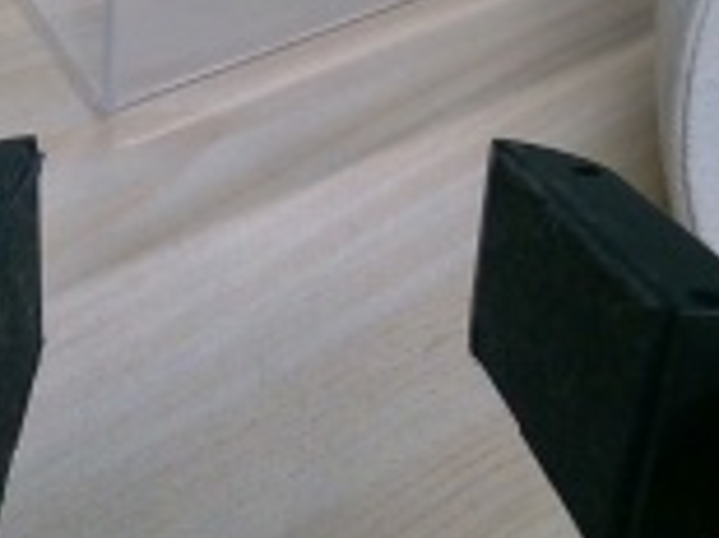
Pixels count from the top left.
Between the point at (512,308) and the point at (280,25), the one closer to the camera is the point at (512,308).
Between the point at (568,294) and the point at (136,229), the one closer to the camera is the point at (568,294).
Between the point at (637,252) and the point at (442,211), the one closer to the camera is the point at (637,252).
